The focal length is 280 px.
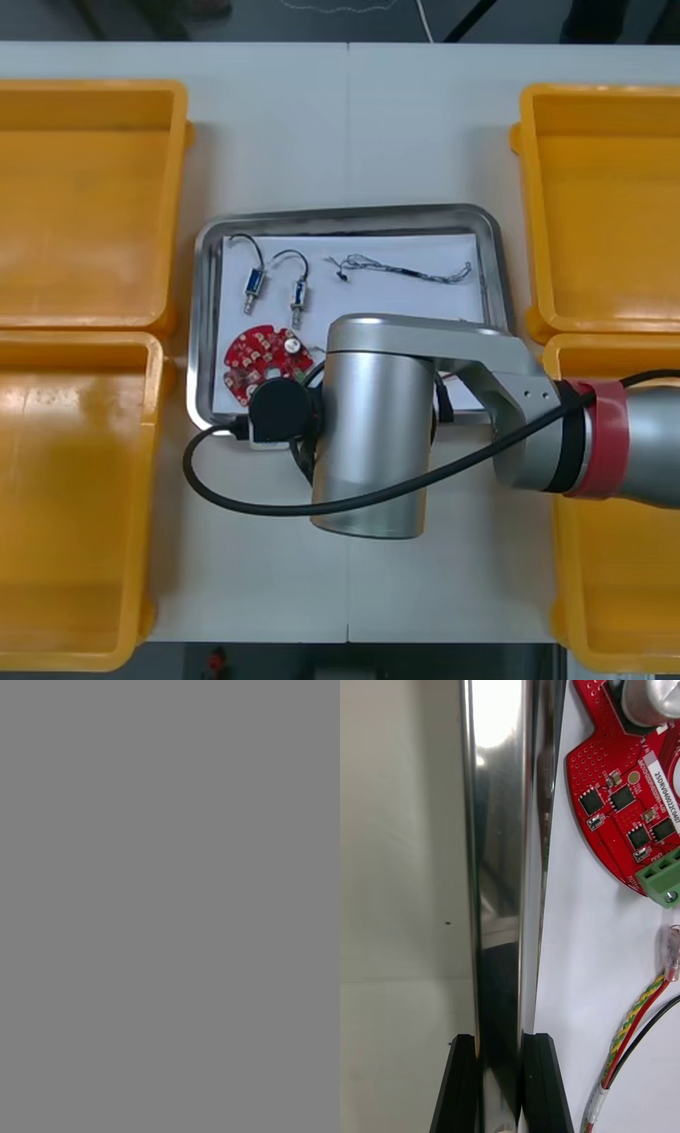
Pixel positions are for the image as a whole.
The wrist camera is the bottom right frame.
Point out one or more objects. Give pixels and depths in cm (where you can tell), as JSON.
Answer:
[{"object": "metal tray", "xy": [499, 856]}, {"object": "red circuit board", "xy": [624, 794], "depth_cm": 9.4}]

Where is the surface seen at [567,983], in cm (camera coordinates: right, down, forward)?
(2.7, 3.4, 12.1)

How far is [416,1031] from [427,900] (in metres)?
0.061

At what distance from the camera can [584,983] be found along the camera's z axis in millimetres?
122

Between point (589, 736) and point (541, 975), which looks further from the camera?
point (541, 975)

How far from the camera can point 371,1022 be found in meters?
0.116

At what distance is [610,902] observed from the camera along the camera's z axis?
109 mm

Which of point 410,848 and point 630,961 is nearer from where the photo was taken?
point 410,848

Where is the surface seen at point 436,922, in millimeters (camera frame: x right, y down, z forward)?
(-25, 6, 102)

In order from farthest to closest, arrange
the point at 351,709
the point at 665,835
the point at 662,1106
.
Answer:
1. the point at 662,1106
2. the point at 665,835
3. the point at 351,709

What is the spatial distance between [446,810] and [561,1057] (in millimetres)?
127

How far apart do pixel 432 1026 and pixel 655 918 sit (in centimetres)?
10.5

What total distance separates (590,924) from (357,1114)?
143 millimetres

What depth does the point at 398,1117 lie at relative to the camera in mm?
139

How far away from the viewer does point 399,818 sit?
0.289 ft

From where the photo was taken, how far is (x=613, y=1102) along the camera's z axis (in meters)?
0.159

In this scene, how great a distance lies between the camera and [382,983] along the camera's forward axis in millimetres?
109

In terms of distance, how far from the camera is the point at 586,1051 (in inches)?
5.48
